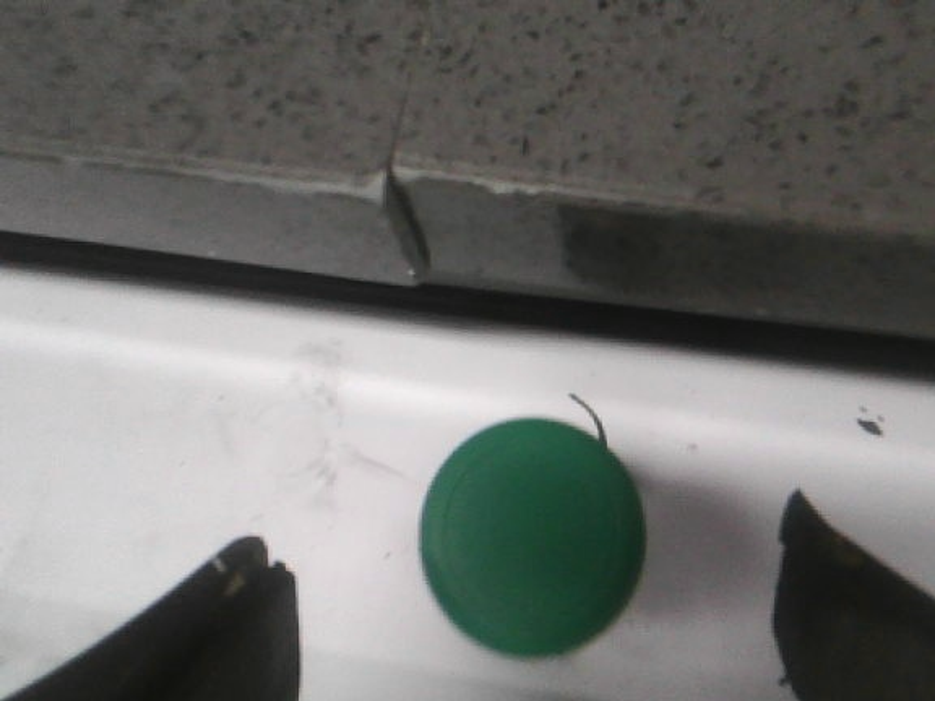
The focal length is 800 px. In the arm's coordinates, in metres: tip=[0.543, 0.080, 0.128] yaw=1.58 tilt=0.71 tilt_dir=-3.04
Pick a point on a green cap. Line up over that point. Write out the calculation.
Green cap: pixel (533, 536)
Spot straight below the gripper: (542, 597)
Offset right in the image ≈ -0.002 m
Offset up in the image ≈ 0.010 m
Image right, in the arm's axes = (cos(yaw), sin(yaw)) = (cos(1.58), sin(1.58)) = (-0.009, 1.000)
Image up, in the arm's axes = (-sin(yaw), cos(yaw)) = (-1.000, -0.009)
Move = offset right * image right + offset up * image up = -0.002 * (-0.009, 1.000) + 0.010 * (-1.000, -0.009) = (-0.010, -0.002) m
New position = tip + move = (0.543, 0.080) + (-0.010, -0.002) = (0.533, 0.078) m
Length of the move = sqrt((-0.010)^2 + (-0.002)^2) = 0.010 m
Lined up already (within 0.02 m)? 0.010 < 0.02, so yes
